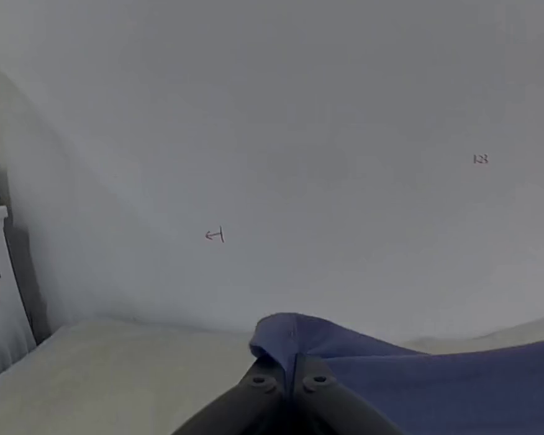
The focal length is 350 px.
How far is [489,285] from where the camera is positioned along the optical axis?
2.695 feet

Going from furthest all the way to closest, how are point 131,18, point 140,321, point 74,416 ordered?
point 140,321 > point 131,18 > point 74,416

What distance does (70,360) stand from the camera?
2.381 feet

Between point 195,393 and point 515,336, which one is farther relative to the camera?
point 515,336

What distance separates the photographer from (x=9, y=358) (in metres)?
0.779

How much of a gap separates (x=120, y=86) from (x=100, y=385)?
2.310 feet

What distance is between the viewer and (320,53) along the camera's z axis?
724 millimetres

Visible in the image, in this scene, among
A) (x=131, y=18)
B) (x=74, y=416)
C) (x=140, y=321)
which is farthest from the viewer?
(x=140, y=321)

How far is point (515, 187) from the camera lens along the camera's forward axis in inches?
29.48

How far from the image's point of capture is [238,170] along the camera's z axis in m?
0.819

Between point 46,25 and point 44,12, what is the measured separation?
47mm

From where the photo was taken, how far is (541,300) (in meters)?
0.817

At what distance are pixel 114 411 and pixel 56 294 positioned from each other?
570 mm

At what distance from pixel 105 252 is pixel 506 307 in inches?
44.84

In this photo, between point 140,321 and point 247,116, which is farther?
point 140,321

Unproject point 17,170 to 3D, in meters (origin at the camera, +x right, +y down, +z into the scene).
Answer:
(-0.780, -0.134, 0.894)

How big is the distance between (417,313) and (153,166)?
2.548 feet

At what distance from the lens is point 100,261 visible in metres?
0.934

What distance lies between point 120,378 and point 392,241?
0.708 metres

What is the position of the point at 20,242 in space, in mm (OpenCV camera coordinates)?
(-815, 87, 961)

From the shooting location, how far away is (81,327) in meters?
0.866

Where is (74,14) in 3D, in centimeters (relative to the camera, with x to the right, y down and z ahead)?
(-53.9, -53.7, 75.0)

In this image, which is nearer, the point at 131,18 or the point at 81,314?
the point at 131,18
